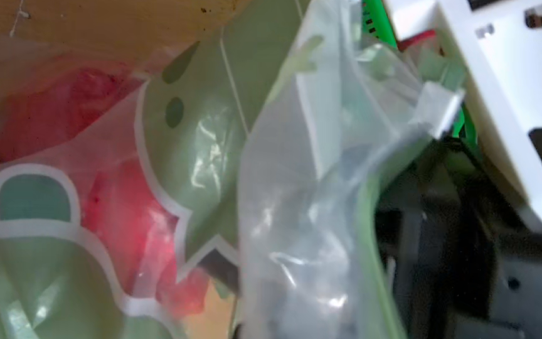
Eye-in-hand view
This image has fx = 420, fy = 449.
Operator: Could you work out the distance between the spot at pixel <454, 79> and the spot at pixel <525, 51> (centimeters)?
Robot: 2.2 cm
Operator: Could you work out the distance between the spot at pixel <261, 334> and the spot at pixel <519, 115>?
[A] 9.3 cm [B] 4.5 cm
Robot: A
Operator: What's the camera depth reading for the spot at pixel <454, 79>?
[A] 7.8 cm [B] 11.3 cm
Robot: B
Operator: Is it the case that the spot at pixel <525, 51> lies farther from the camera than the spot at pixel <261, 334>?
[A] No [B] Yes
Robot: B
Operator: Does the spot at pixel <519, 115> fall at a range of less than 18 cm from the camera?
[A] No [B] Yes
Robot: B
